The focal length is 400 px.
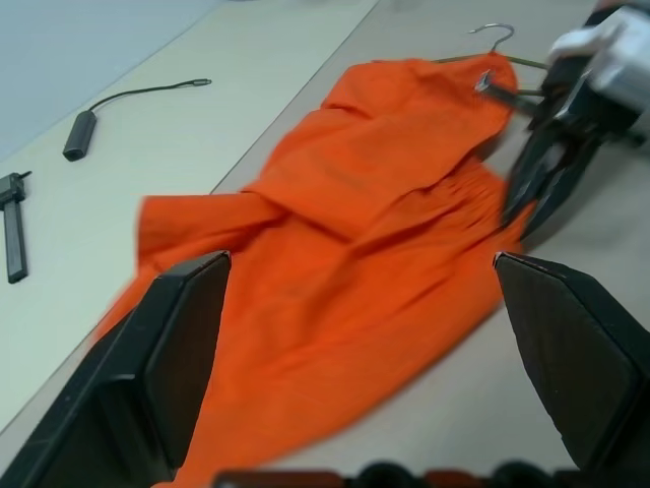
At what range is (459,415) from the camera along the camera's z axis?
20.8 cm

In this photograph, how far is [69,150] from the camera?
505mm

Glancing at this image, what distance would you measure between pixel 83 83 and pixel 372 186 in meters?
0.567

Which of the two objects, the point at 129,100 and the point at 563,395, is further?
the point at 129,100

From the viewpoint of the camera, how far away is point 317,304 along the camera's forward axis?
25.7 centimetres

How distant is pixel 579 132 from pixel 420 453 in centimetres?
20.1

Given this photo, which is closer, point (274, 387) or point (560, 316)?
point (560, 316)

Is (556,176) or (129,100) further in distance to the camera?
(129,100)

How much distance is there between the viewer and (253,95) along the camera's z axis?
526 millimetres

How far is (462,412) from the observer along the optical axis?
209 millimetres

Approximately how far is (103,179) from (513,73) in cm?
46.4

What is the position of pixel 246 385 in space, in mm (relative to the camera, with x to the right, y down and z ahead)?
(-44, 81, 233)

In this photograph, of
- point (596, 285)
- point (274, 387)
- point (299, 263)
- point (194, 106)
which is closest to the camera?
point (596, 285)

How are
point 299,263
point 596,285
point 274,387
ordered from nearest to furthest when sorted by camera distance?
point 596,285 < point 274,387 < point 299,263

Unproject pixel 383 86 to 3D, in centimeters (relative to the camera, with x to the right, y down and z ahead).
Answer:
(6.0, -15.5, 39.3)

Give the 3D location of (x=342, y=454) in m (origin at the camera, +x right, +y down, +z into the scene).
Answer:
(0.011, 0.108, 0.205)

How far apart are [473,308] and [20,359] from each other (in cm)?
32.5

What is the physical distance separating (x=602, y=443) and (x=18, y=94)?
72.4cm

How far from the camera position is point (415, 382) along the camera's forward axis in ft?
0.730

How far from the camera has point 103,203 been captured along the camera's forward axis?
427 mm

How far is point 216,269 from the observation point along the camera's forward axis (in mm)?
95

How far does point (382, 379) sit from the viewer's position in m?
0.226

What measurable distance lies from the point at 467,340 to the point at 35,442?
219 mm
